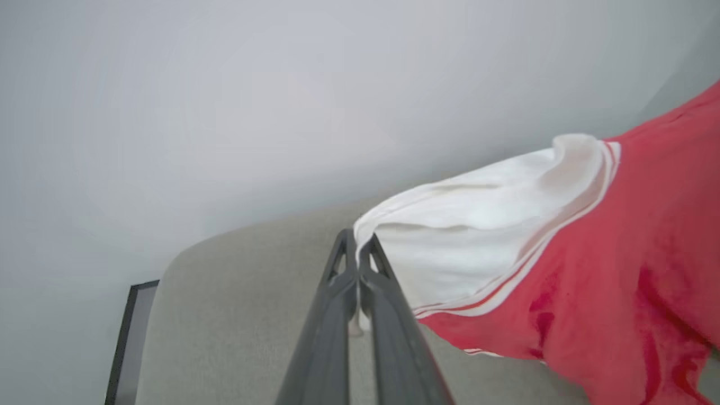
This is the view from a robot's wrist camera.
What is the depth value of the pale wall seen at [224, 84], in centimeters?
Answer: Its depth is about 36.8 cm.
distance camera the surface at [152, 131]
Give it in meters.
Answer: 0.402 m or so.
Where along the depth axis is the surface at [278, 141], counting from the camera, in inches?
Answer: 18.3 in from the camera.
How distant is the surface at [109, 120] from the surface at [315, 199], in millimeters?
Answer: My estimate is 353 mm.
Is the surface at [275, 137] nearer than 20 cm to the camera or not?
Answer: Nope
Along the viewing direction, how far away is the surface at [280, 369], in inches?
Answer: It's 11.9 in away.
